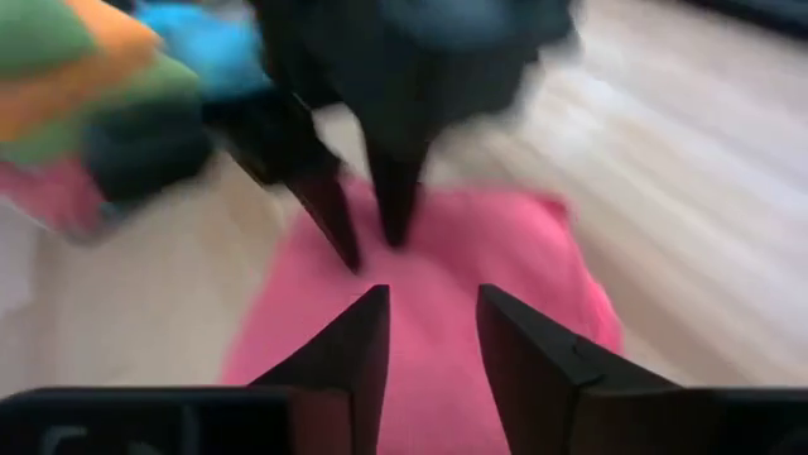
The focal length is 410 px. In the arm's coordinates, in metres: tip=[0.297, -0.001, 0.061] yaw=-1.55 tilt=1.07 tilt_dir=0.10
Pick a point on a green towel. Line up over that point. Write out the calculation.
Green towel: at (167, 81)
Where the gripper would land: (452, 389)
Gap right in the image: about -0.154 m
Gap up in the image: about 0.171 m
Image right, in the arm's axes = (cos(yaw), sin(yaw)) = (cos(-1.55), sin(-1.55)) = (0.021, -1.000)
Image up, in the arm's axes = (-sin(yaw), cos(yaw)) = (1.000, 0.021)
Move = gap right * image right + gap up * image up = -0.154 * (0.021, -1.000) + 0.171 * (1.000, 0.021) = (0.168, 0.158) m
Target = tip + move = (0.297, -0.001) + (0.168, 0.158) = (0.465, 0.157) m
Length of the move = sqrt(0.168^2 + 0.158^2) = 0.231 m
Lined up before moving (within 0.02 m)? 0.231 >= 0.02, so no
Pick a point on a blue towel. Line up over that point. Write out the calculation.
Blue towel: at (211, 43)
Where the gripper would land: (452, 389)
Gap right in the image: about -0.141 m
Gap up in the image: about 0.219 m
Image right, in the arm's axes = (cos(yaw), sin(yaw)) = (cos(-1.55), sin(-1.55)) = (0.021, -1.000)
Image up, in the arm's axes = (-sin(yaw), cos(yaw)) = (1.000, 0.021)
Move = gap right * image right + gap up * image up = -0.141 * (0.021, -1.000) + 0.219 * (1.000, 0.021) = (0.216, 0.146) m
Target = tip + move = (0.297, -0.001) + (0.216, 0.146) = (0.513, 0.145) m
Length of the move = sqrt(0.216^2 + 0.146^2) = 0.261 m
Lined up before moving (within 0.02 m)? 0.261 >= 0.02, so no
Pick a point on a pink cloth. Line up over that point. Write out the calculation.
Pink cloth: at (52, 191)
Where the gripper would land: (452, 389)
Gap right in the image: about -0.208 m
Gap up in the image: about 0.104 m
Image right, in the arm's axes = (cos(yaw), sin(yaw)) = (cos(-1.55), sin(-1.55)) = (0.021, -1.000)
Image up, in the arm's axes = (-sin(yaw), cos(yaw)) = (1.000, 0.021)
Move = gap right * image right + gap up * image up = -0.208 * (0.021, -1.000) + 0.104 * (1.000, 0.021) = (0.100, 0.210) m
Target = tip + move = (0.297, -0.001) + (0.100, 0.210) = (0.397, 0.209) m
Length of the move = sqrt(0.100^2 + 0.210^2) = 0.233 m
Lined up before moving (within 0.02 m)? 0.233 >= 0.02, so no
